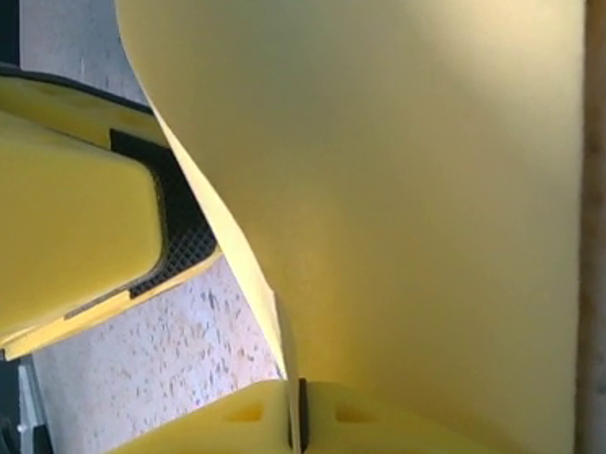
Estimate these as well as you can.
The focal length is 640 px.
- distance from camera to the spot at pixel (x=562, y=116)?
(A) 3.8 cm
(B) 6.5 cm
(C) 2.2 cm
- B
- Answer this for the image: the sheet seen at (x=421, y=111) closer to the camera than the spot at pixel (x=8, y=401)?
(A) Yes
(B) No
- A
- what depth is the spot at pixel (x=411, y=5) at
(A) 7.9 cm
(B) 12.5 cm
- A
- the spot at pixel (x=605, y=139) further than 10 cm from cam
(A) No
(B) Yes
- A
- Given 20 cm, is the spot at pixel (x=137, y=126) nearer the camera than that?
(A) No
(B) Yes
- B
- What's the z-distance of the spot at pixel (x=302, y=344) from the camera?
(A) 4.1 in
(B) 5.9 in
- A
